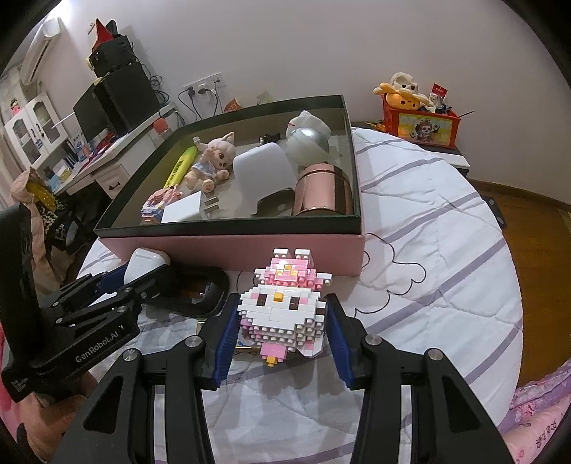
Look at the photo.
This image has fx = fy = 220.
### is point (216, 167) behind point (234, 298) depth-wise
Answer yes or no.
Yes

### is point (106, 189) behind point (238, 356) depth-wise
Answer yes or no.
Yes

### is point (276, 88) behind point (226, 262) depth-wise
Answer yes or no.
Yes

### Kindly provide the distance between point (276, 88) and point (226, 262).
1079 millimeters

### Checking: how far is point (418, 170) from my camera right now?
198 millimeters

